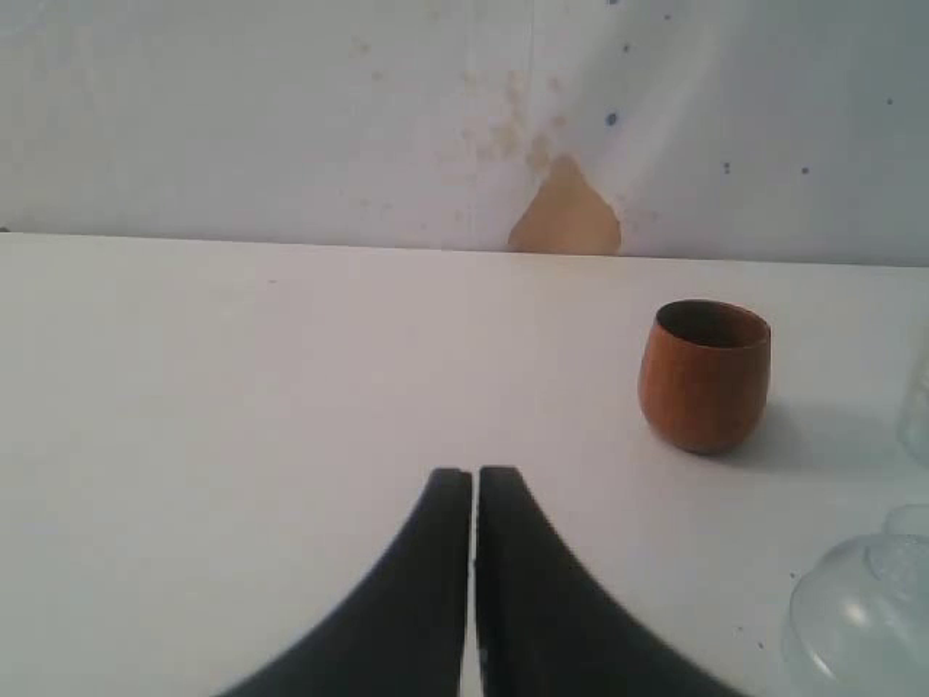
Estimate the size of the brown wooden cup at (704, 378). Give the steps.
Physical size ≈ 9.7 cm
Opposite edges: (692, 452), (717, 302)
Apparent size = √((717 − 692)² + (452 − 302)²) = 152 px
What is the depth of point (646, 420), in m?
0.452
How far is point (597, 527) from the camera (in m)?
0.386
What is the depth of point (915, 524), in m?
0.389
